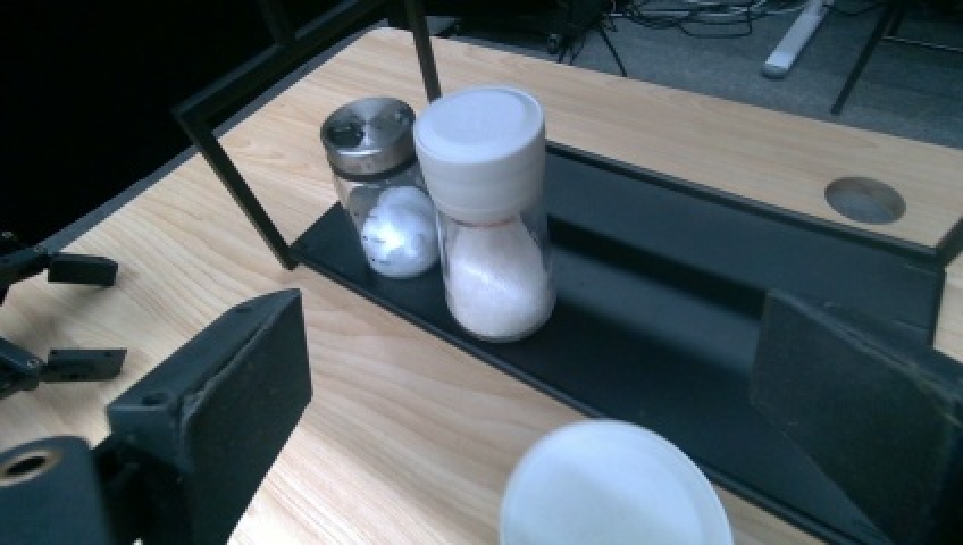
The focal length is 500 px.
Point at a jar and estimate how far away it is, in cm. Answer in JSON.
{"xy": [366, 130], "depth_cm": 26.7}
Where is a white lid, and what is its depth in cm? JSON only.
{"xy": [480, 128], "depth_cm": 20.2}
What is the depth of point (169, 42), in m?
1.03
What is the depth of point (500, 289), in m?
0.26
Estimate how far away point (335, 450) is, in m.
0.28
